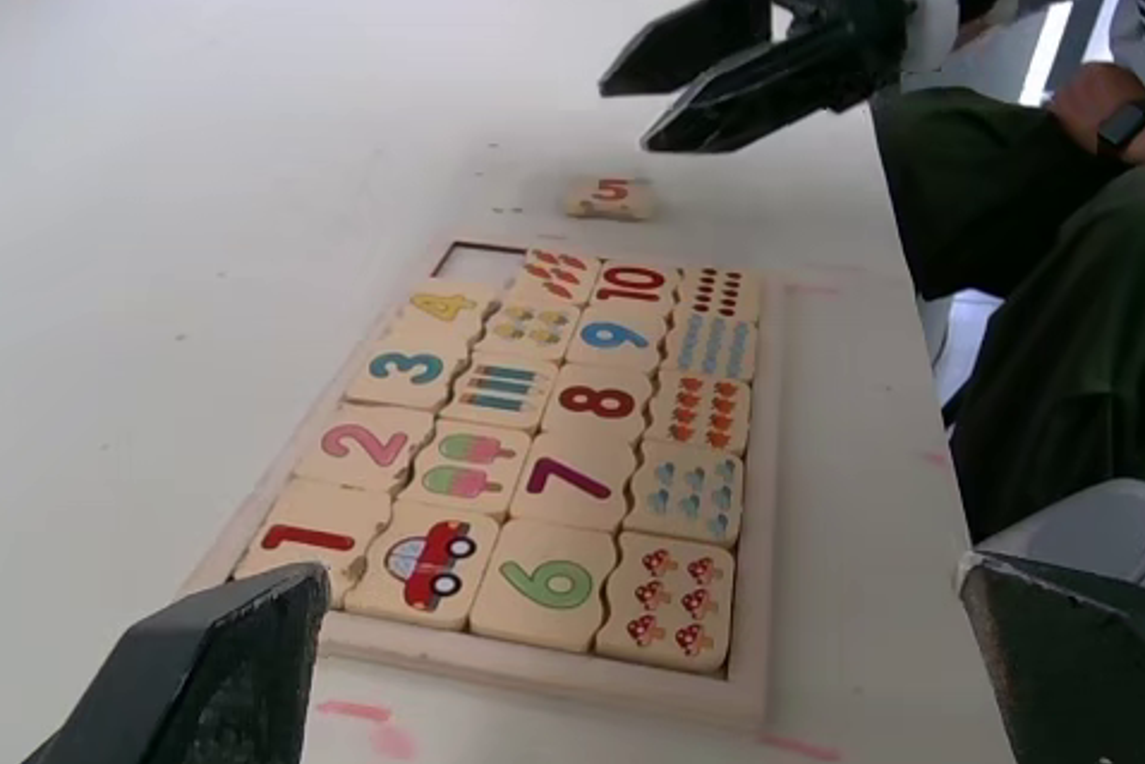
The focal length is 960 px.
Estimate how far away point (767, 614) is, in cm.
21.6
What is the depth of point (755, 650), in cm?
20.8
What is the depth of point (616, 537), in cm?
23.2
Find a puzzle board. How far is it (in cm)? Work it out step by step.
Pixel: (528, 482)
Edge pixels: (303, 424), (775, 503)
Apparent size = √((775 - 303)² + (503 - 424)²) = 479 px
True size ≈ 12.8 cm
Depth = focal length · true size / apparent size = 960 · 12.8 / 479 = 25.7 cm
